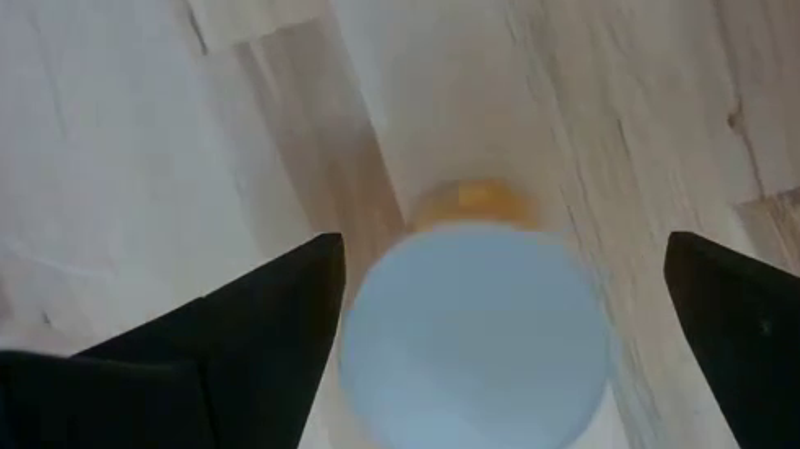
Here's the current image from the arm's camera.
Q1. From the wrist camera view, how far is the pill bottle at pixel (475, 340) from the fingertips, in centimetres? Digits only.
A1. 2.7

